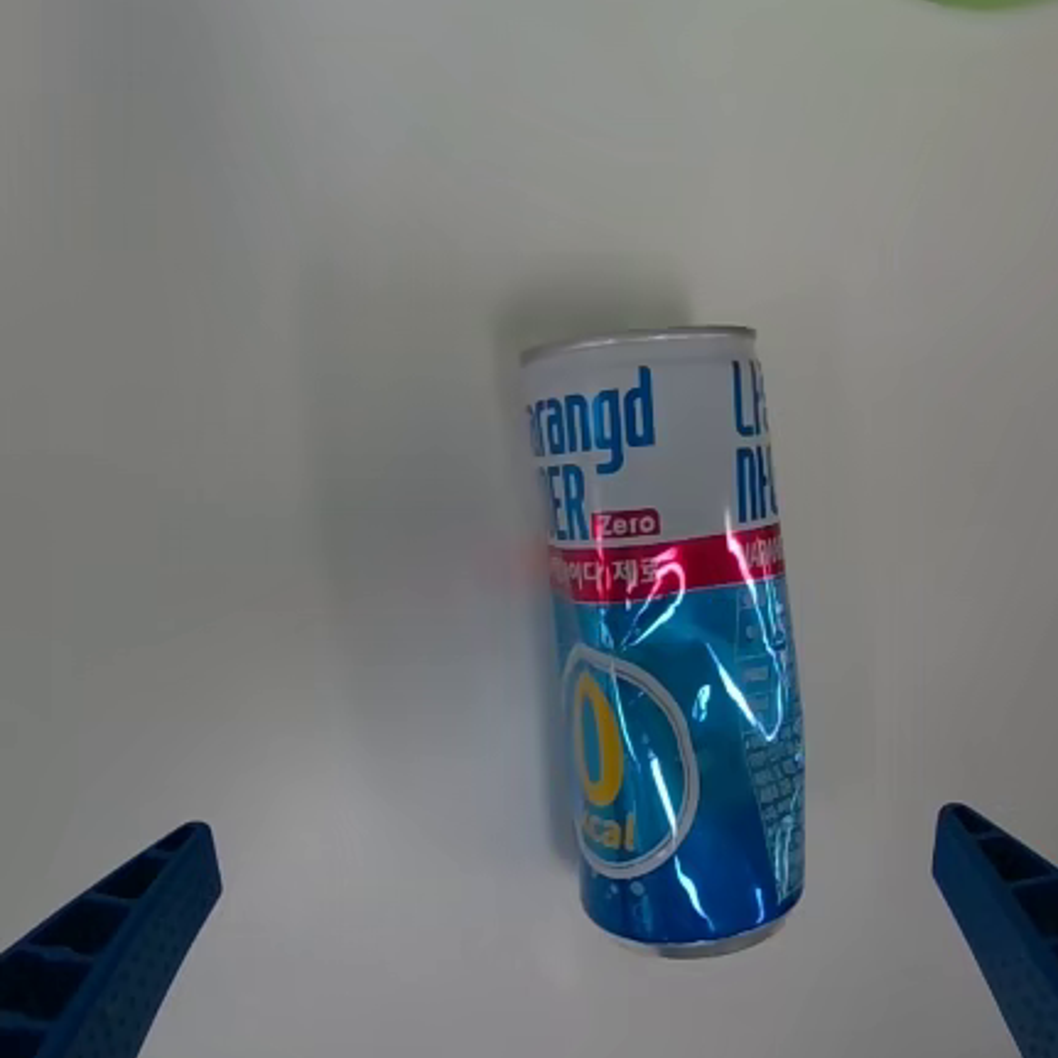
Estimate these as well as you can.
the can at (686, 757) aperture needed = 5 cm
